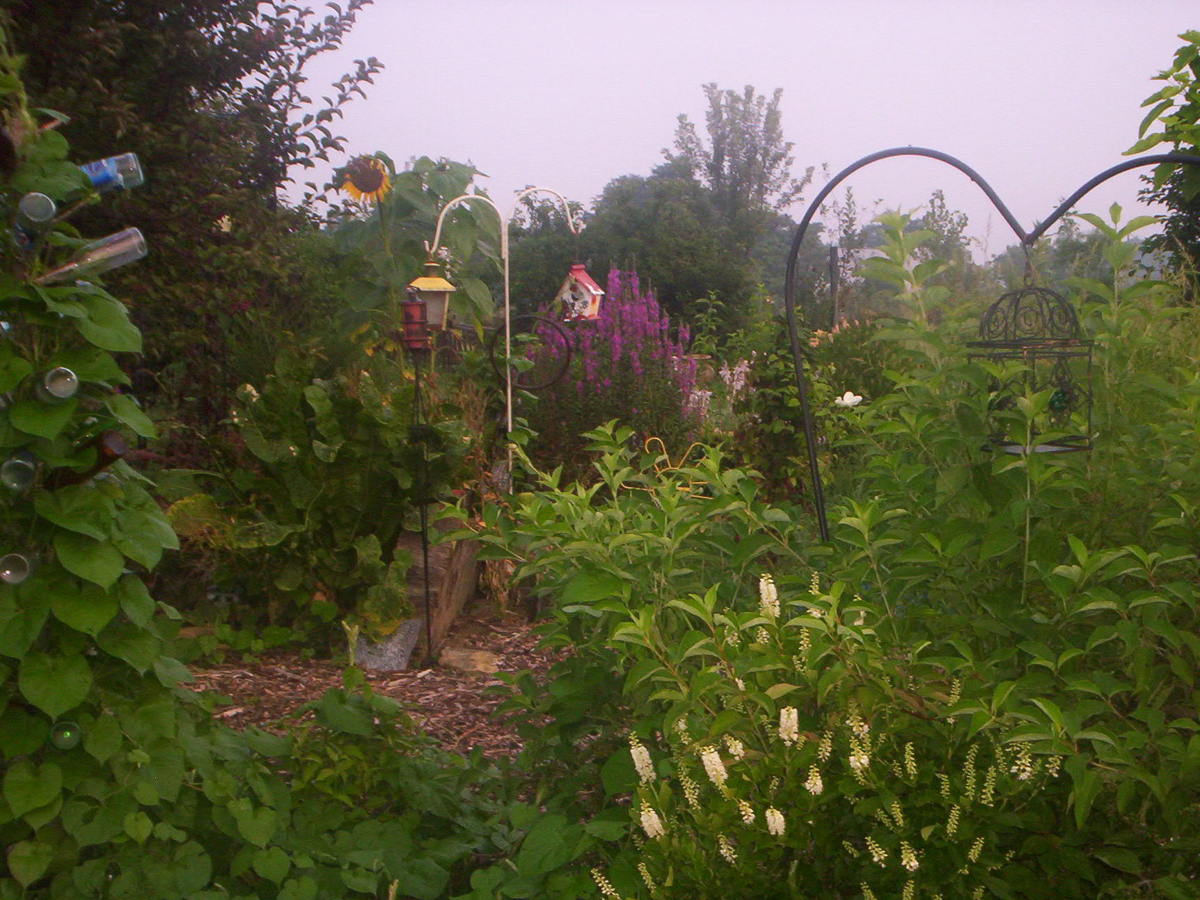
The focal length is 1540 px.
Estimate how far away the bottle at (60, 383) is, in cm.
322.7
